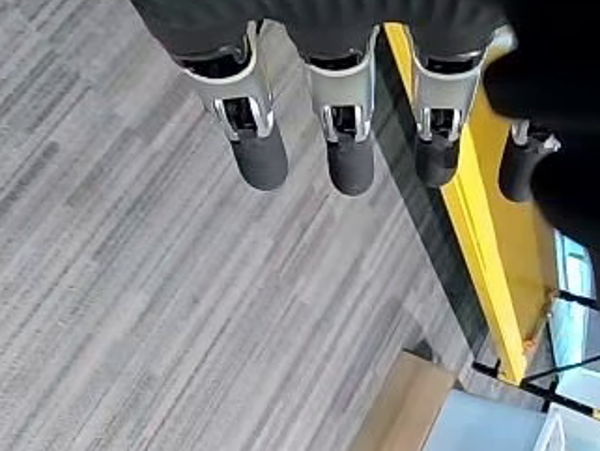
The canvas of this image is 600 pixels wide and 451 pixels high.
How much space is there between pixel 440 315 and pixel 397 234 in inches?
13.94

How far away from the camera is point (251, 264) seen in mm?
900

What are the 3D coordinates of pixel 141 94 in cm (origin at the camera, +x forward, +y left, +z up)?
(72.1, 17.4, 14.3)

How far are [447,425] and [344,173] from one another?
44.83 inches

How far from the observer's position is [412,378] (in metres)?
1.28

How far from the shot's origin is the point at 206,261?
83.4 centimetres

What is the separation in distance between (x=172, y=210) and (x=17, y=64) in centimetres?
22.8

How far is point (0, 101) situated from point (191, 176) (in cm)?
22.7

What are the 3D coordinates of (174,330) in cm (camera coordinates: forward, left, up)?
(81.4, 16.8, -14.4)

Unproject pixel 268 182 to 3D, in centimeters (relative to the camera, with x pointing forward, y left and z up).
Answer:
(18.6, 0.9, 1.3)

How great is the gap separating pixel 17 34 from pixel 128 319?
1.068ft

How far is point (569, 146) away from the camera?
62 millimetres

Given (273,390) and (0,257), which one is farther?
(273,390)

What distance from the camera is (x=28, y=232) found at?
0.66 metres

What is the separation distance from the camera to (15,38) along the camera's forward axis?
620 millimetres

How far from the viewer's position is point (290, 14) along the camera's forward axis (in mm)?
92

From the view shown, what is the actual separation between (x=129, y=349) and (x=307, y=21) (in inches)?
28.70

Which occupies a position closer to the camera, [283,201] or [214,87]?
[214,87]

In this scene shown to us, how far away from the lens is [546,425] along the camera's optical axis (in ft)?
3.64

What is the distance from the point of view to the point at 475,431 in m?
1.16

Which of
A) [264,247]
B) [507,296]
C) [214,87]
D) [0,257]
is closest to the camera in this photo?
[214,87]

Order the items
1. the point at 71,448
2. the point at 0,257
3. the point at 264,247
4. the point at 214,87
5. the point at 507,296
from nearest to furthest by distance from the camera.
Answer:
the point at 214,87
the point at 0,257
the point at 71,448
the point at 264,247
the point at 507,296

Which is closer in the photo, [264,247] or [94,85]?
[94,85]
